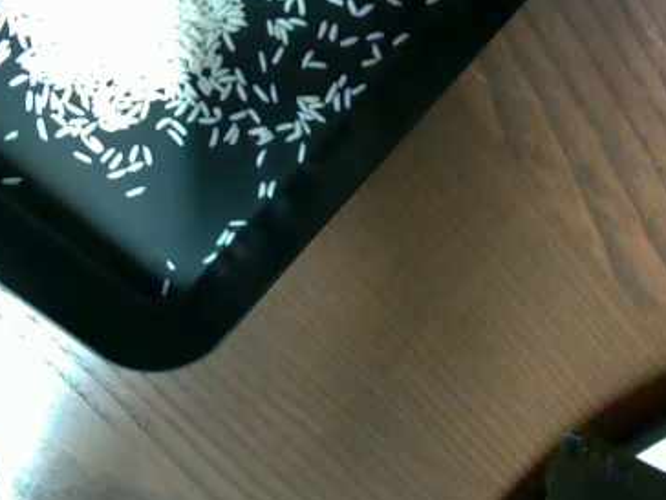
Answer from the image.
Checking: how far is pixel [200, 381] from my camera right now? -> around 0.223 meters
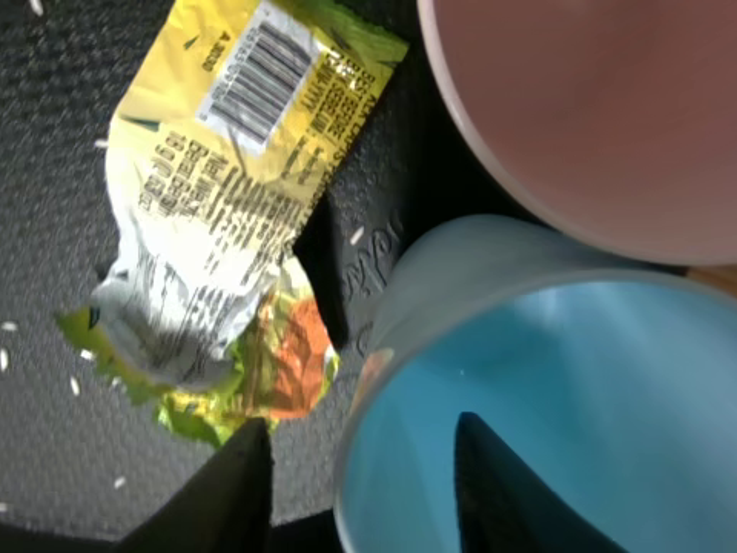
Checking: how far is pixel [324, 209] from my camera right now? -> around 0.149 meters
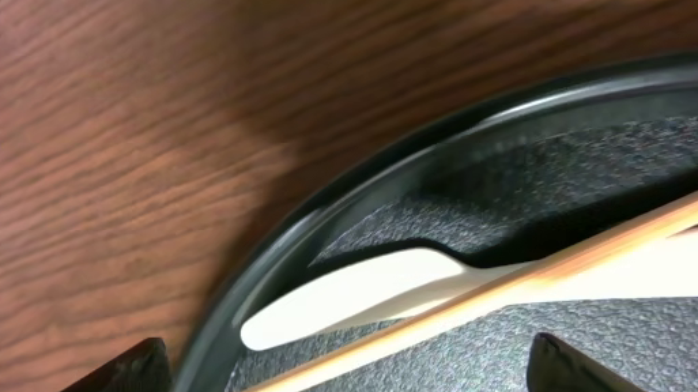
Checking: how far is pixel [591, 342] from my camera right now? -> around 0.137 meters
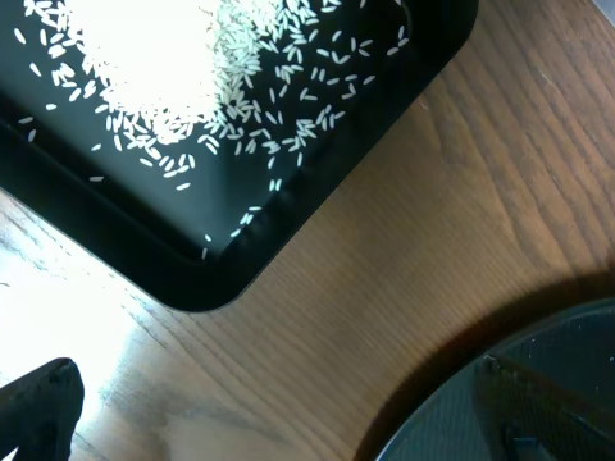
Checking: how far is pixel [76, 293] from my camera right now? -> around 0.204 meters
